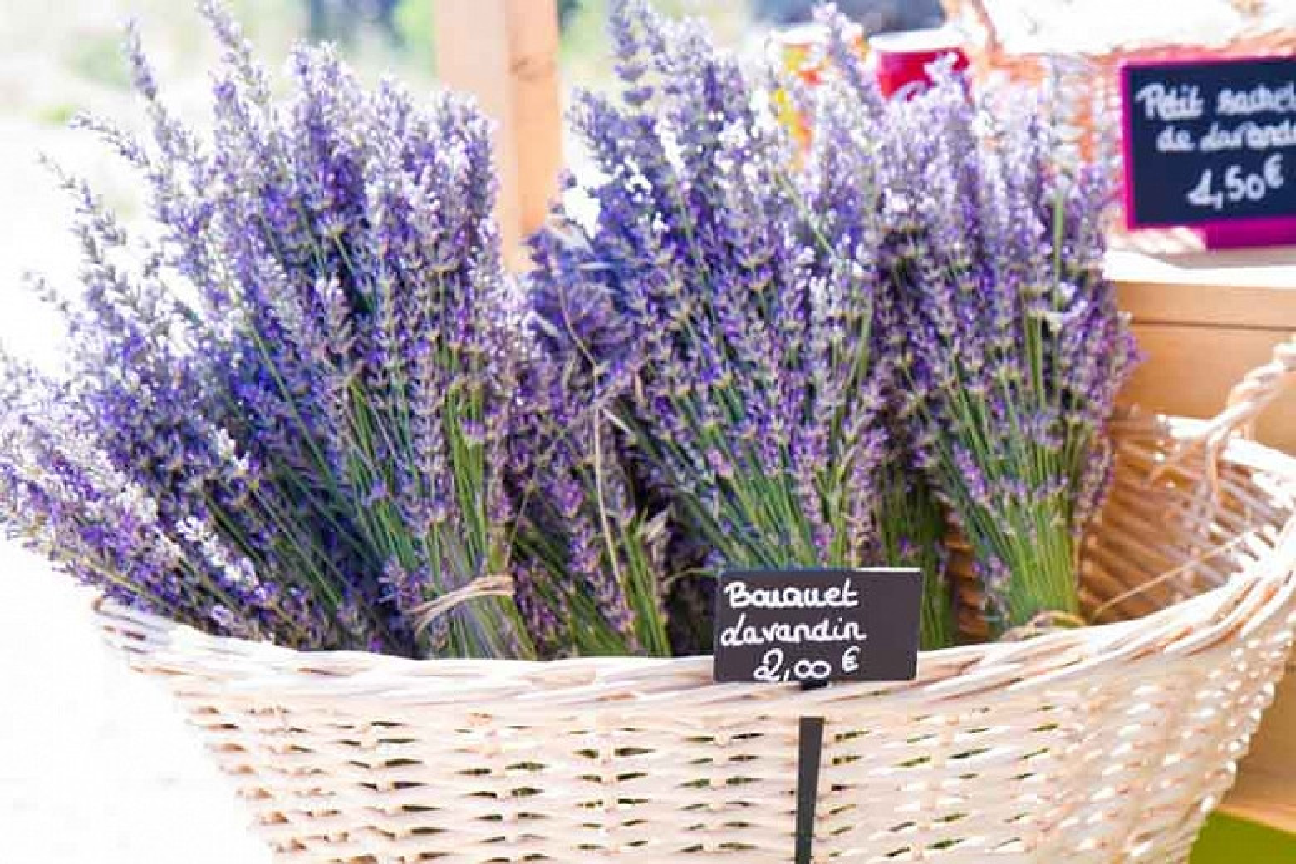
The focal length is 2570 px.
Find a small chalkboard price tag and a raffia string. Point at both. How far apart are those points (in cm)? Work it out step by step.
Small chalkboard price tag: at (818, 625), depth ≈ 118.9 cm
Raffia string: at (461, 598), depth ≈ 129.1 cm
Gap across the image ≈ 17.3 cm
Depth gap = 129.1 − 118.9 = 10.2 cm
Total distance = √(gap across the image² + depth gap²) = √(17.3² + 10.2²) = 20.1 cm
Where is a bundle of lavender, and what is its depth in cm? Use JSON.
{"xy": [996, 323], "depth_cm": 138.0}
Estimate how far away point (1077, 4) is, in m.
1.659
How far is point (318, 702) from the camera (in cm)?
121.9
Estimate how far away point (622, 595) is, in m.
1.342
